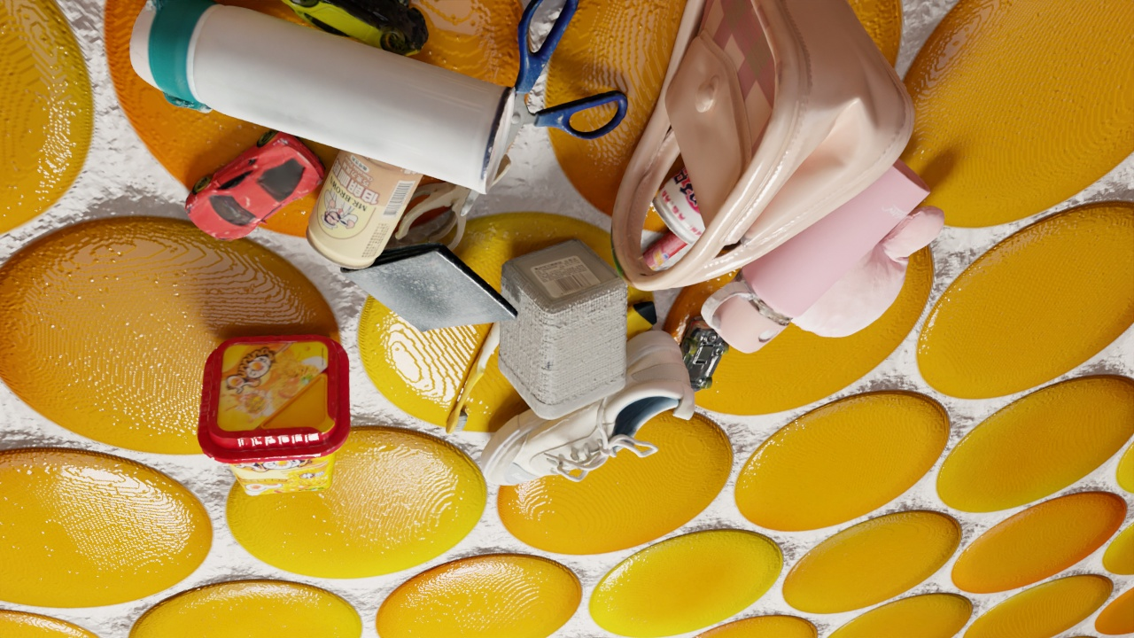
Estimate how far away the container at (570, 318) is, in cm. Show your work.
Edges: (564, 241), (562, 416)
Real span across the line of sight ~ 14.6 cm
Apparent span = sqrt((564 - 562)**2 + (416 - 241)**2) = 175 px
Focal length ~ 810 px
Distance from the camera = focal length * real span / apparent span = 810 * 14.6 / 175 = 67.6 cm
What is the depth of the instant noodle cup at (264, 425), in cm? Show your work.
Edges: (271, 335), (271, 494)
Real span across the line of sight ~ 13.6 cm
Apparent span = 494 - 335 = 159 px
Distance from the camera = focal length * real span / apparent span = 810 * 13.6 / 159 = 69.3 cm
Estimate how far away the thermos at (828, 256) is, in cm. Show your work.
Edges: (716, 332), (925, 188)
Real span across the line of sight ~ 20.9 cm
Apparent span = sqrt((925 - 716)**2 + (332 - 188)**2) = 254 px
Distance from the camera = focal length * real span / apparent span = 810 * 20.9 / 254 = 66.6 cm
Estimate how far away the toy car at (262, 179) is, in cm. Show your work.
Edges: (198, 227), (309, 148)
Real span across the line of sight ~ 9.8 cm
Apparent span = sqrt((309 - 198)**2 + (227 - 148)**2) = 136 px
Distance from the camera = focal length * real span / apparent span = 810 * 9.8 / 136 = 58.4 cm
